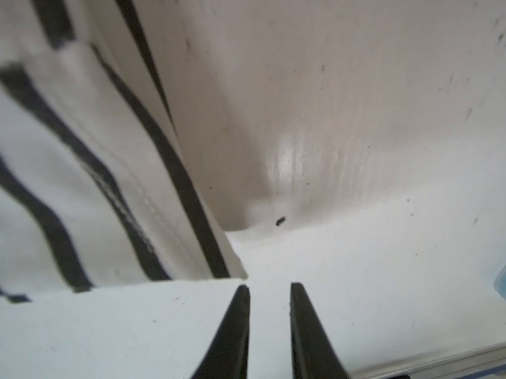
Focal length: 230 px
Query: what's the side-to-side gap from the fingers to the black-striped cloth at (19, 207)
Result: To line the gripper up with the black-striped cloth at (19, 207), it needs to move 75 mm left.
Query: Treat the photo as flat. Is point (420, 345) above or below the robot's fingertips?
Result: Point (420, 345) appears below the robot's fingertips in the photo.
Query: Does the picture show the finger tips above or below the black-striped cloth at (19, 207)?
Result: In the picture, the finger tips are below the black-striped cloth at (19, 207).
